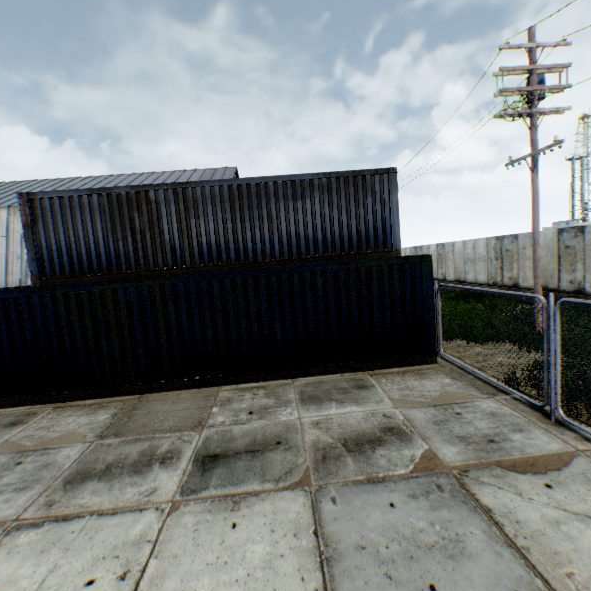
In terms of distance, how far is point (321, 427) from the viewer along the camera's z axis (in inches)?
237

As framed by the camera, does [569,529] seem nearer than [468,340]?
Yes

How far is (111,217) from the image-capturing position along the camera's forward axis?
33.9 ft

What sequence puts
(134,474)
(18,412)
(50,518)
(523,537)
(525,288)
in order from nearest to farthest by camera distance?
(523,537), (50,518), (134,474), (18,412), (525,288)

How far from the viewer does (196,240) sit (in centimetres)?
1057

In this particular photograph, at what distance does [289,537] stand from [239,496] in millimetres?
994

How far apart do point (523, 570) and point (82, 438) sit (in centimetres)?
714

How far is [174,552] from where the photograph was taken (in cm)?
361

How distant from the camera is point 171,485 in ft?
15.5

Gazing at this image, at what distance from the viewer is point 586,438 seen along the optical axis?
5.03 metres

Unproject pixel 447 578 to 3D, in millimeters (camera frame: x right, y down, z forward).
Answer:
(1443, 2678, 3088)

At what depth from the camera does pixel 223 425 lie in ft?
21.0

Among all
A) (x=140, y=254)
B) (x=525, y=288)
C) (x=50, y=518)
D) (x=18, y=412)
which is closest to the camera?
(x=50, y=518)

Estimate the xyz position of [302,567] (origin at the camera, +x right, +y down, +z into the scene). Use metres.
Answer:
(0.07, 2.77, 3.31)

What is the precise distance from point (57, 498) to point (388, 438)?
16.7ft

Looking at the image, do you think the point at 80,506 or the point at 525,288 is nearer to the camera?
the point at 80,506

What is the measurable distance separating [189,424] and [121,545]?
2802mm

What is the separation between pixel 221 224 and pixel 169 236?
175 centimetres

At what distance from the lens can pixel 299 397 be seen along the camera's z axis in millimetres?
7399

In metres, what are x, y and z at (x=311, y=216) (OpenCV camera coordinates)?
(0.54, -2.69, 10.74)

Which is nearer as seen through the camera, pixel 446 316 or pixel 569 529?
pixel 569 529

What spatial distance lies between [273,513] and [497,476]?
9.95 feet

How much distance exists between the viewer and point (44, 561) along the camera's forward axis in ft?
11.9
